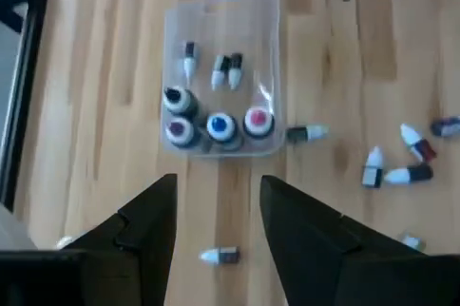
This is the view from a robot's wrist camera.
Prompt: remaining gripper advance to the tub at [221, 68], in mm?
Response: 336

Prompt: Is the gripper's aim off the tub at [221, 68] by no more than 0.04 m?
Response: Yes.

